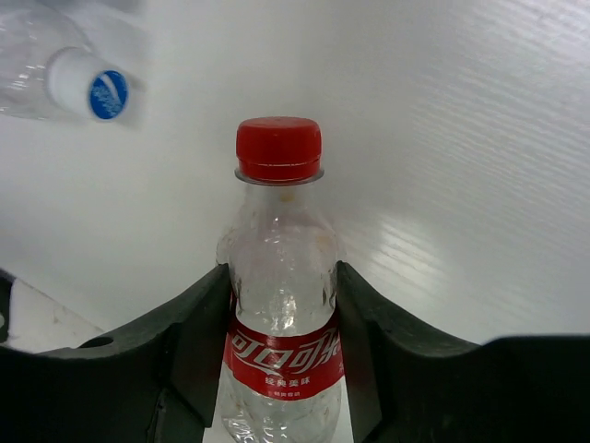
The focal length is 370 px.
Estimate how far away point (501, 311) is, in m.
0.186
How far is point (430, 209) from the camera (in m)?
0.179
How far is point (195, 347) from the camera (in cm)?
9.4
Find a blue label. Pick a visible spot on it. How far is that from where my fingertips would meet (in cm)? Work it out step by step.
Where the fingertips would meet: at (283, 271), depth ≈ 14.9 cm
Blue label: at (109, 92), depth ≈ 17.9 cm
Ahead = object depth - fingertip depth = 17.9 - 14.9 = 3.0 cm
Right of the fingertips ≈ -8.8 cm
Down from the fingertips ≈ -8.4 cm
Total distance = √(ahead² + right² + down²) = √(3.0² + (-8.8)² + (-8.4)²) = 12.5 cm
